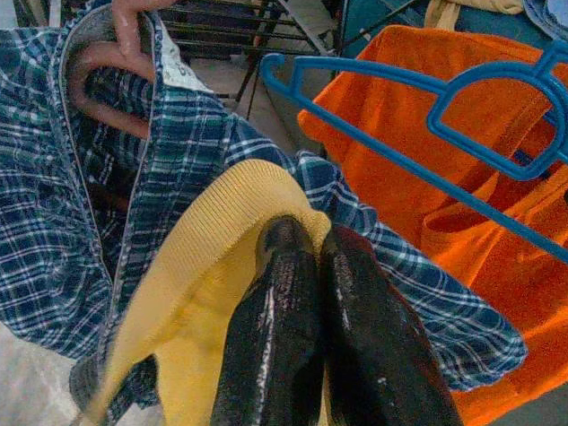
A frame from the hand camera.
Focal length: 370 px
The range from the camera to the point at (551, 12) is 65 centimetres.
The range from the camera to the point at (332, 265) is 7 centimetres.
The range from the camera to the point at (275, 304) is 6 centimetres.
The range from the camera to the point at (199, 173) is 16 centimetres.
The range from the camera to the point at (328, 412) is 7 centimetres.
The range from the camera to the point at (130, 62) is 18 centimetres.
